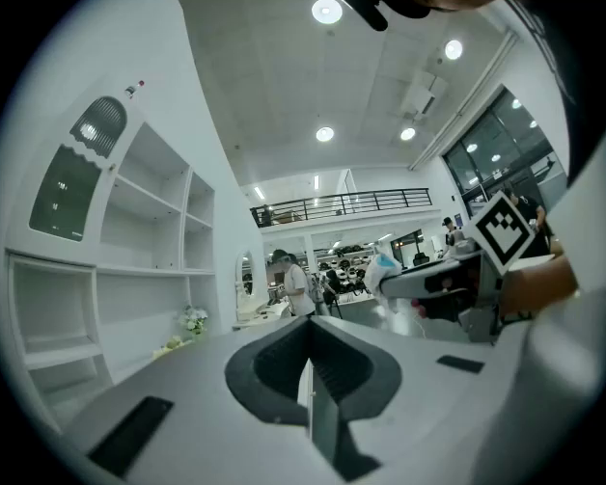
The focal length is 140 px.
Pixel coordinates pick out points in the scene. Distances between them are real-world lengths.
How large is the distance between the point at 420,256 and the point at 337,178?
13.511 feet

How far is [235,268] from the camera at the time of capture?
1.619 m

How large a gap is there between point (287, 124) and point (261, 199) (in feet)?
9.497

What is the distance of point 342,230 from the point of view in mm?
4673

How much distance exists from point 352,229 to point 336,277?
207.0cm

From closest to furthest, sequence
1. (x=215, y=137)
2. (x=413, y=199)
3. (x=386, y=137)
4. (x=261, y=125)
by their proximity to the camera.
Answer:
1. (x=215, y=137)
2. (x=261, y=125)
3. (x=386, y=137)
4. (x=413, y=199)

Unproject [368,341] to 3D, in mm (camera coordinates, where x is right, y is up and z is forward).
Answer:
(33, -51, 63)

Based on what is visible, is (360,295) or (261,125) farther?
(360,295)

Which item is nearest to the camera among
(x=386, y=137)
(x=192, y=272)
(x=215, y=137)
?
(x=192, y=272)

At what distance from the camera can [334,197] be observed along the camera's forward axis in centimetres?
500.4

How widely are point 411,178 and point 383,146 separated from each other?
75.46 inches

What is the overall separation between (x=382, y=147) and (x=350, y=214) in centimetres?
312.0

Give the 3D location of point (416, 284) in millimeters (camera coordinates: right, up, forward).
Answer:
(124, -47, 132)

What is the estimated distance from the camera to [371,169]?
5287 millimetres

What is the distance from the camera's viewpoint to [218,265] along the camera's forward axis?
1271 mm

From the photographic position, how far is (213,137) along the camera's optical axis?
1.282 metres

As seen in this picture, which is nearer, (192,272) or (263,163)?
(192,272)

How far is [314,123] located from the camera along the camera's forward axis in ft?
12.340

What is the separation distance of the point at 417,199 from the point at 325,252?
14.227 feet

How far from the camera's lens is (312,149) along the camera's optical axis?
4595mm

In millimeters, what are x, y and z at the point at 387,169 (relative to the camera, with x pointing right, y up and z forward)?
(3547, 3099, 5247)

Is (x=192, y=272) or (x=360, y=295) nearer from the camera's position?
(x=192, y=272)

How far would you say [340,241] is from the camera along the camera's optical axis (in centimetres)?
510.7
